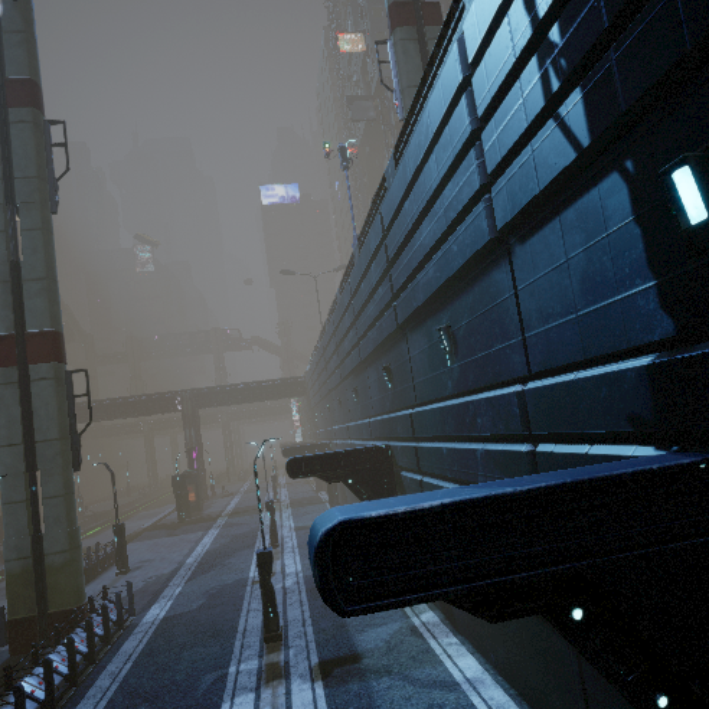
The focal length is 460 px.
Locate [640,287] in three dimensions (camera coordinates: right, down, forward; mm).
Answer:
(3045, -689, 5069)

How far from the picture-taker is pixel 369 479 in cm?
1532

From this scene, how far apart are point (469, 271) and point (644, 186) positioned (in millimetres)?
4158

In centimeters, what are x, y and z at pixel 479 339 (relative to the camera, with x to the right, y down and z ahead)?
(237, -25, 890)

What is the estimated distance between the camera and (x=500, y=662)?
30.1 ft

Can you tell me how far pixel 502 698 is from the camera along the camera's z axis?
28.1 ft

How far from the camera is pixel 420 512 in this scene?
3.44 meters

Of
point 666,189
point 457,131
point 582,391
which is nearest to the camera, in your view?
point 666,189

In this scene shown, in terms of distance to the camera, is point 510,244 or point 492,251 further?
point 492,251

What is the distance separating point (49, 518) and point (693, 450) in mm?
16845

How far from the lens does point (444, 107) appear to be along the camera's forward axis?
29.5 feet

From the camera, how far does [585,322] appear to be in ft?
19.5

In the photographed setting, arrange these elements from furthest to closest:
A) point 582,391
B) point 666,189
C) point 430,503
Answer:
point 582,391 > point 666,189 > point 430,503

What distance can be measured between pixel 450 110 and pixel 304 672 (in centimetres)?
1250

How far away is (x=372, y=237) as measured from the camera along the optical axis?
15224 millimetres

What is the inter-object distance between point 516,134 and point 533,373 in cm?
350

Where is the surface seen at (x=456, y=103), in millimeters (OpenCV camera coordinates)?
(1807, -4440, 8690)

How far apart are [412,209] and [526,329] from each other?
5131 millimetres

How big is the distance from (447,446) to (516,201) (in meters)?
5.62

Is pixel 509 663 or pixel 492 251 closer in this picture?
pixel 492 251

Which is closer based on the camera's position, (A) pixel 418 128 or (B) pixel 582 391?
(B) pixel 582 391

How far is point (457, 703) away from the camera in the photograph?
28.0 ft

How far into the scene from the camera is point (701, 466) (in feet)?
12.8
